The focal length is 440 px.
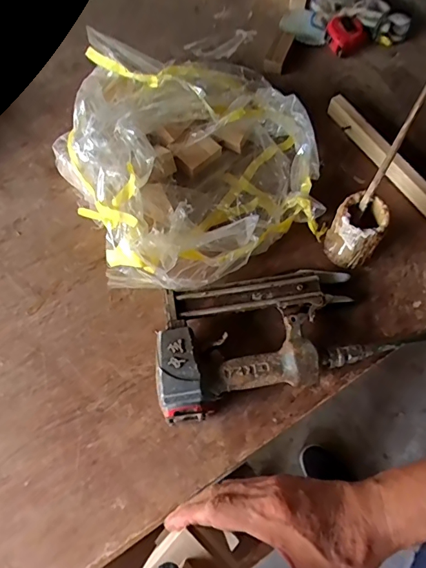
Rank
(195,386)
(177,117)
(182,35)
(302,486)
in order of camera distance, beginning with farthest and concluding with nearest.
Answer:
(182,35), (177,117), (195,386), (302,486)

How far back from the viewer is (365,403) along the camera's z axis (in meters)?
1.207

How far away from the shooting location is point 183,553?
338mm

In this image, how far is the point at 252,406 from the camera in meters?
0.545

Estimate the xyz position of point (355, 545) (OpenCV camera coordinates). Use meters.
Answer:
(0.103, 0.188, 0.318)

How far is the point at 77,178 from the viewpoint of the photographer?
2.013 ft

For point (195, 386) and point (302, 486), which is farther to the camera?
point (195, 386)

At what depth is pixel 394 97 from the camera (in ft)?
2.413

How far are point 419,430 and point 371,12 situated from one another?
3.284ft

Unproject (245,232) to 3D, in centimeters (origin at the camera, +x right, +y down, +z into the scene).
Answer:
(4.2, -6.7, 57.0)

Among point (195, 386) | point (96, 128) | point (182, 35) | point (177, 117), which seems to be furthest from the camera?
point (182, 35)

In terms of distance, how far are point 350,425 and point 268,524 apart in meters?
0.932

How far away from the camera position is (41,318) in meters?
0.586

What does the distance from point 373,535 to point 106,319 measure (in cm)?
39.3

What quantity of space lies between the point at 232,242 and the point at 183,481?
1.002ft

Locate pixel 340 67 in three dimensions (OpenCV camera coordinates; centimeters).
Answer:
(21.3, -36.2, 74.2)

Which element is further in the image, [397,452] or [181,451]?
[397,452]

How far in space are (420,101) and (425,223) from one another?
21.5cm

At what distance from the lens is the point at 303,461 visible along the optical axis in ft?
3.780

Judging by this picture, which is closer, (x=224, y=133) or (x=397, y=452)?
(x=224, y=133)

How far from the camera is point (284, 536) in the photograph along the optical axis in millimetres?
325

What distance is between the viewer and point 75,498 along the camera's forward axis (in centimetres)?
49.9

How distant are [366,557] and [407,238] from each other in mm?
452
